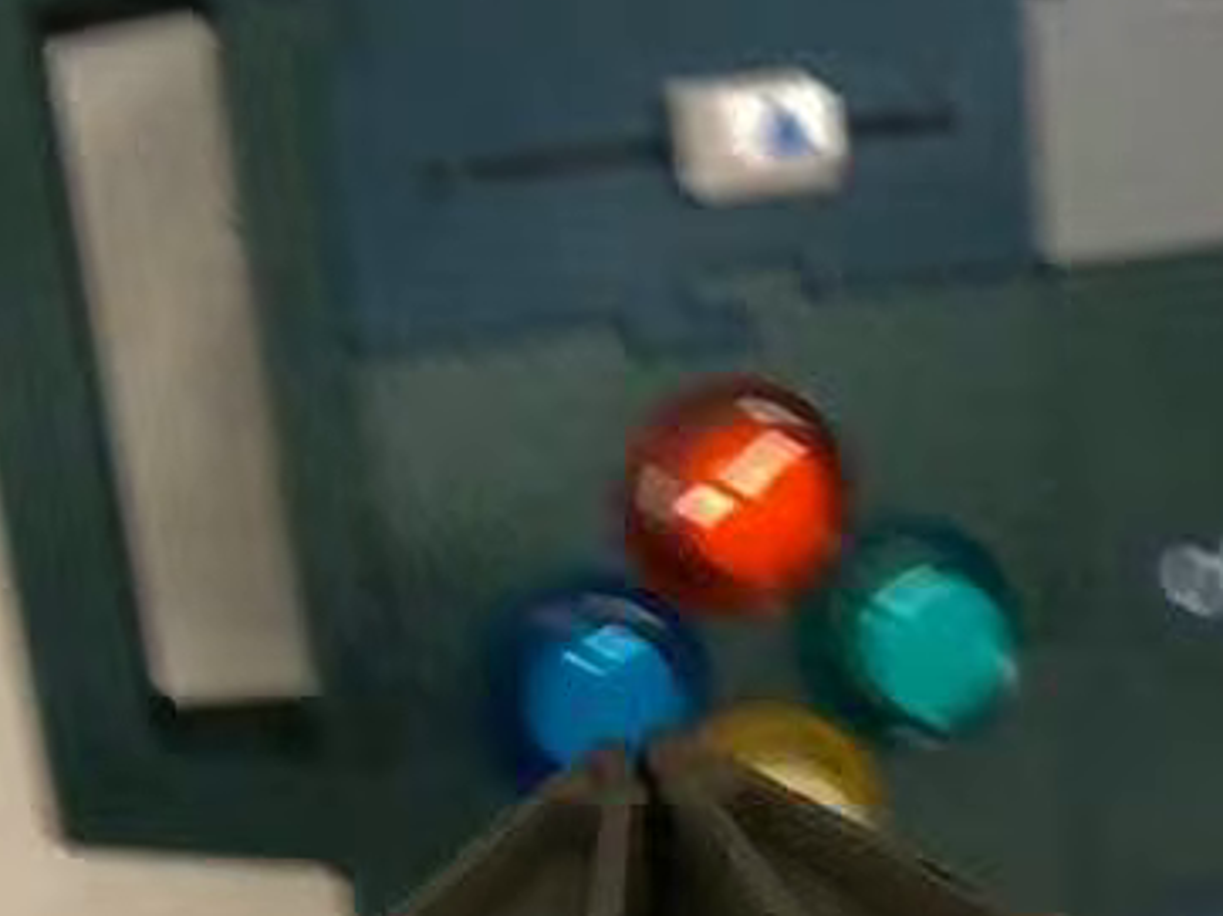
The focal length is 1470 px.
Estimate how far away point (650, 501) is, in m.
0.196
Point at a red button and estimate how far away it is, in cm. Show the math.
Position in the image: (738, 498)
Endpoints: (738, 380), (738, 610)
Apparent span = 610 − 380 = 230 px
Actual span ≈ 3.1 cm
Distance = focal length × actual span / apparent span = 1470 × 3.1 / 230 = 19.8 cm
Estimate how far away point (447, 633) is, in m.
0.198
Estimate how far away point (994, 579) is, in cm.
21.1
